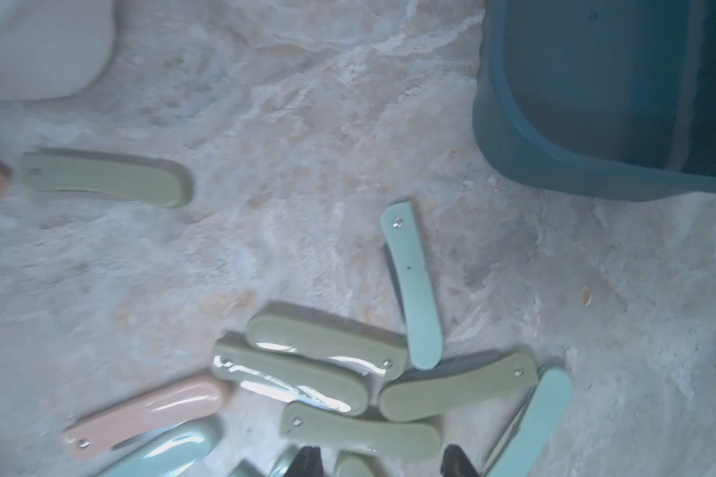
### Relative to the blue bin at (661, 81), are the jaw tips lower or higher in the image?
Lower.

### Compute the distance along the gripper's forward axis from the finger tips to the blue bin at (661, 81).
About 18.6 cm.

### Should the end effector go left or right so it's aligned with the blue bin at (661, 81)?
Right.

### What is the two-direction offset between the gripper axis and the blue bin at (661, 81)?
18.7 cm to the right, 9.7 cm up.

